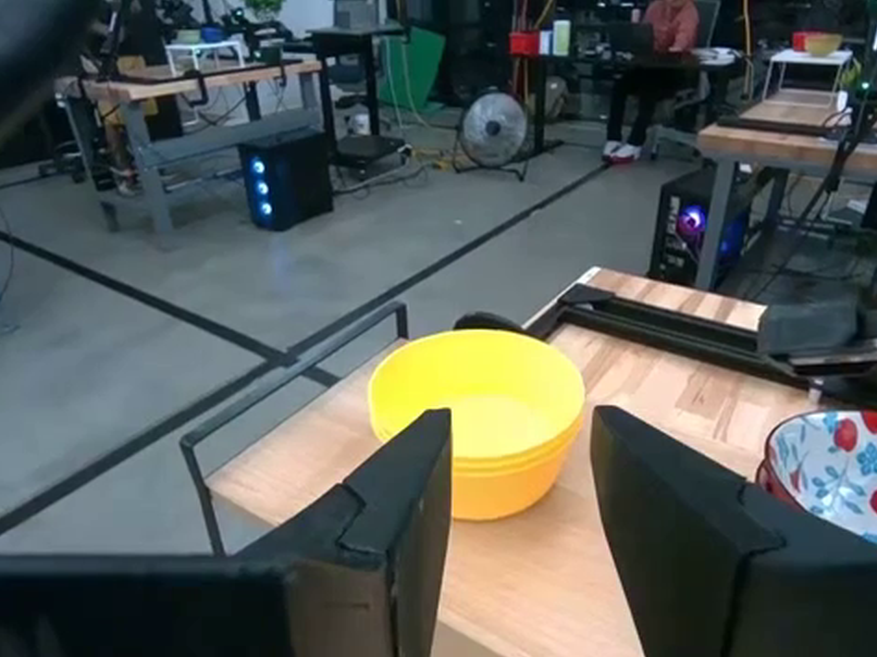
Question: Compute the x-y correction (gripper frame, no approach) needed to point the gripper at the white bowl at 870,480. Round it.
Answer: Right 7 in, then down 4 in

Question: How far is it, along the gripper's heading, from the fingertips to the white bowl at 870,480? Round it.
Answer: 6 in

